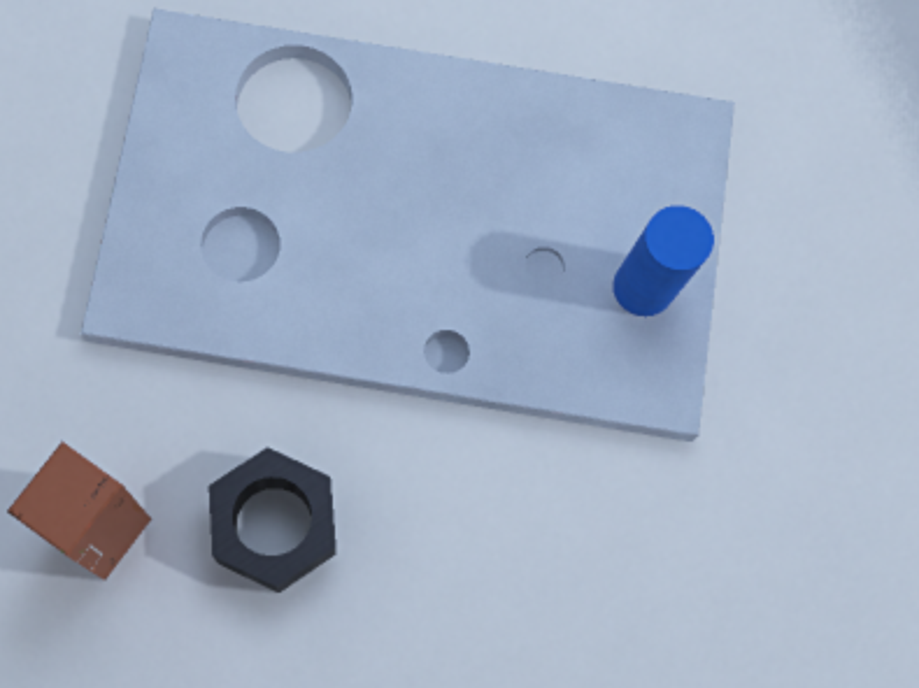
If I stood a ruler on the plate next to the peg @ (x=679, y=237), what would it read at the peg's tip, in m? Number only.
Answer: 0.045
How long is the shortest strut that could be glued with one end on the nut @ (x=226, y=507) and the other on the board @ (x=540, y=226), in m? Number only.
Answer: 0.030
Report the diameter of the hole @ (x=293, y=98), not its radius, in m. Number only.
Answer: 0.041
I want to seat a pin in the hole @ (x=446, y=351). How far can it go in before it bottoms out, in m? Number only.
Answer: 0.008
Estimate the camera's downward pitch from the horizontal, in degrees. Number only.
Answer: 72
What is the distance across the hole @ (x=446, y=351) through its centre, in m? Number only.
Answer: 0.015
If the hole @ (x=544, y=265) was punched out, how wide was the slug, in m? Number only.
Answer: 0.013
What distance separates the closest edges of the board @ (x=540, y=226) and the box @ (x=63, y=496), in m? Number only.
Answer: 0.046
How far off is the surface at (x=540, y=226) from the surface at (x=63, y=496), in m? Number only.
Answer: 0.186
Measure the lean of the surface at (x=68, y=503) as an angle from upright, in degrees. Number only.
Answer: 90
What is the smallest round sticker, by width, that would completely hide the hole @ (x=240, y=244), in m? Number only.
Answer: 0.027
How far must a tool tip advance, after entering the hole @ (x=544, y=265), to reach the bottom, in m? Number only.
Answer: 0.003
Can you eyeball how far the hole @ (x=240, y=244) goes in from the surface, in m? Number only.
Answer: 0.007
